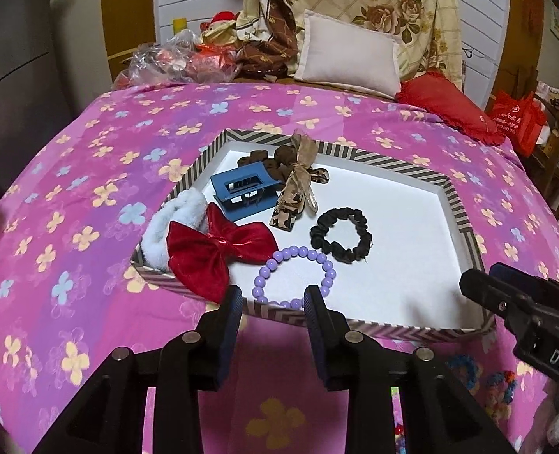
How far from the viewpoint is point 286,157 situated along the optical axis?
0.273 metres

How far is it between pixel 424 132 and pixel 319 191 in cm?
39.0

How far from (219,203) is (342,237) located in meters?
0.134

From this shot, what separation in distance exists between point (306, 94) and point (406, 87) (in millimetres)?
471

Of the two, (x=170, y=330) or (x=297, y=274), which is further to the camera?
(x=297, y=274)

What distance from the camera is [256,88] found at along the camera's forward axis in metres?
0.552

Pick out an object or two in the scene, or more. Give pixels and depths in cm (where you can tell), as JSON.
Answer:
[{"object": "pillow", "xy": [347, 58], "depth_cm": 68.9}, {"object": "red cushion", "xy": [444, 101], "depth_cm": 56.6}, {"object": "black scrunchie", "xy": [318, 233], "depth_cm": 23.0}, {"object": "purple bead bracelet", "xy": [293, 248]}, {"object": "red bow", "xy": [215, 248], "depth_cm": 17.7}, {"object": "brown ribbon bow", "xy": [297, 187], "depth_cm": 23.9}]

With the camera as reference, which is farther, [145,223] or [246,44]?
[246,44]

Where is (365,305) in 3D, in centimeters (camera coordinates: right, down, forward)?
(7.6, 6.8, 19.2)

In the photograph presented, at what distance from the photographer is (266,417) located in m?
0.131

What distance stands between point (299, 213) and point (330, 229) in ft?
0.120

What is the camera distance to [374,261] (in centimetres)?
22.3

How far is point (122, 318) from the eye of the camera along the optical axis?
0.168 m

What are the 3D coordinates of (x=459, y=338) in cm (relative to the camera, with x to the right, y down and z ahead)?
(16.3, 9.9, 15.2)

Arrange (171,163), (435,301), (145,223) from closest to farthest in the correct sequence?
(435,301) → (145,223) → (171,163)

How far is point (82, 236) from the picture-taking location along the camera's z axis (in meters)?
0.221

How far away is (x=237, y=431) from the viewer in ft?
0.400

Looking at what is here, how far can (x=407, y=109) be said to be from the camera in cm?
50.6
